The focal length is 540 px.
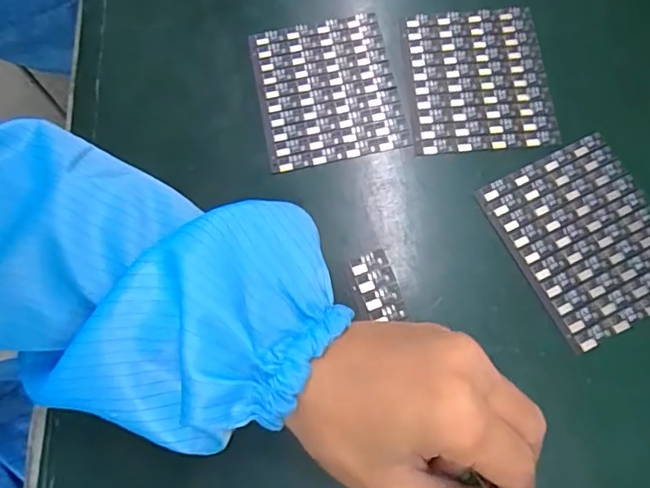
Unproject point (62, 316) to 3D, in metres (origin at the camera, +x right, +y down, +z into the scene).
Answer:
(-0.122, 0.033, 0.260)

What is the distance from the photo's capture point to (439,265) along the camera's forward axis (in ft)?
0.956

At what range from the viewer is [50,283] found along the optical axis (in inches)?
9.83

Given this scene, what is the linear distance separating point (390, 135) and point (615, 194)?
13.1cm

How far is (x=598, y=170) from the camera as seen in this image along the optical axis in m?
0.300

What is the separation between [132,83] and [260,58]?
0.085 meters

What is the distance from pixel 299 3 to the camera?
0.341 meters

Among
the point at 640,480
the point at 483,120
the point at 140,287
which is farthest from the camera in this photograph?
the point at 483,120

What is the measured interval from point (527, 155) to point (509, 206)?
34 mm

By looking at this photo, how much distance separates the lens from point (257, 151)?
316 mm

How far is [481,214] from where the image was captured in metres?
0.297

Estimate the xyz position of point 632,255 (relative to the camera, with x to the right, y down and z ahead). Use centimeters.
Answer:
(16.5, 0.6, 28.4)

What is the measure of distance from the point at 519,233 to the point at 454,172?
1.95 inches

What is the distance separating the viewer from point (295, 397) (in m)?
0.220

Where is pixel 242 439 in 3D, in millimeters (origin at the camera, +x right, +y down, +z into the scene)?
(-40, 94, 271)

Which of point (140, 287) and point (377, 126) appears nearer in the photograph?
point (140, 287)

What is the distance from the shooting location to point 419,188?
1.004 ft

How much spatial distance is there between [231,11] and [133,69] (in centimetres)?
7.5

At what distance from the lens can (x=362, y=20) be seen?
13.38 inches

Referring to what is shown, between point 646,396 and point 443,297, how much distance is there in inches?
4.27

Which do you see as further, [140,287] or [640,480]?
[640,480]

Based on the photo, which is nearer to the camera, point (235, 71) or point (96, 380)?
point (96, 380)

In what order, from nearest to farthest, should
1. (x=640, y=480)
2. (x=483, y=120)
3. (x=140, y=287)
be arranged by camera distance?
(x=140, y=287) → (x=640, y=480) → (x=483, y=120)
